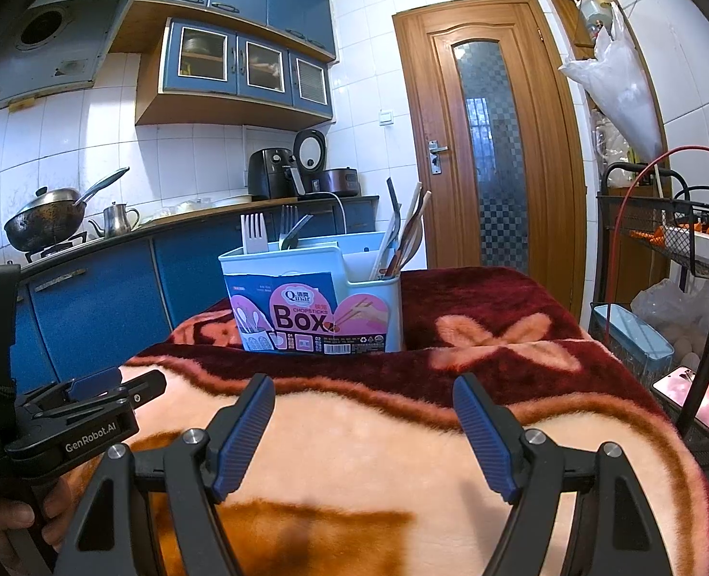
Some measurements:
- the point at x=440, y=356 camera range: 25 centimetres
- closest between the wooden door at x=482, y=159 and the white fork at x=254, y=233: the white fork
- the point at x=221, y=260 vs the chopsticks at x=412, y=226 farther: the point at x=221, y=260
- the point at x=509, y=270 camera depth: 49 centimetres
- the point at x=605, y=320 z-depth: 36 centimetres
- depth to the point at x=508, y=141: 117 centimetres
